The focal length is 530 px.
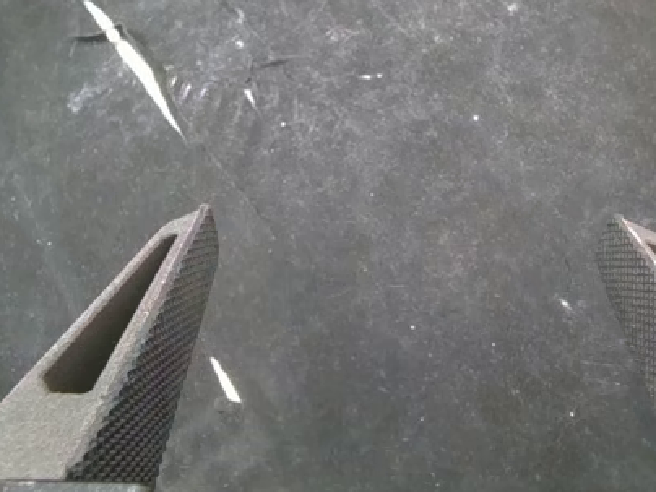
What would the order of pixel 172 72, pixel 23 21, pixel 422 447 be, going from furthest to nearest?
pixel 23 21, pixel 172 72, pixel 422 447

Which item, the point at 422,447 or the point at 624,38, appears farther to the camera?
the point at 624,38

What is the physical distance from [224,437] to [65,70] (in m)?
0.20

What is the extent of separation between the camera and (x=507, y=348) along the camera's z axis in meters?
0.20

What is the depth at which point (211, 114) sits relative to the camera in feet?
0.84

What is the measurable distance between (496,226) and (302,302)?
0.09 m

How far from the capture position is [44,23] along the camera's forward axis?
11.65 inches

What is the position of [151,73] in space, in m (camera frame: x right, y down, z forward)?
(-0.087, -0.086, 0.272)

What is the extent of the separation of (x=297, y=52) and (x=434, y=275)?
0.423 feet

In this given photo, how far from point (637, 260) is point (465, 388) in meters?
0.11

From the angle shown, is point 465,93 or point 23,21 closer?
point 465,93

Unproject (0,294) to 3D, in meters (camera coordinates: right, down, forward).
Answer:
(-0.149, 0.022, 0.251)

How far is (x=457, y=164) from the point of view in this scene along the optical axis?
224 millimetres

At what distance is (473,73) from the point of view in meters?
0.23

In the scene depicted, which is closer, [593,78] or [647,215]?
[647,215]

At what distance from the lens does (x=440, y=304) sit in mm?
208

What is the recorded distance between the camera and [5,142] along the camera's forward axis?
0.28 m

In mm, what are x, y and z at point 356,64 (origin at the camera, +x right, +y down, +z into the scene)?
(14, -86, 250)

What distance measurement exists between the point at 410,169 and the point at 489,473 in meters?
0.12

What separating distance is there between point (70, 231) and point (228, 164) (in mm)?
80

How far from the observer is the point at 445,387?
19.8 centimetres

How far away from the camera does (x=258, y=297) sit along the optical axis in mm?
226

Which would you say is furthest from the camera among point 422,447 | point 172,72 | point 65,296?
point 172,72
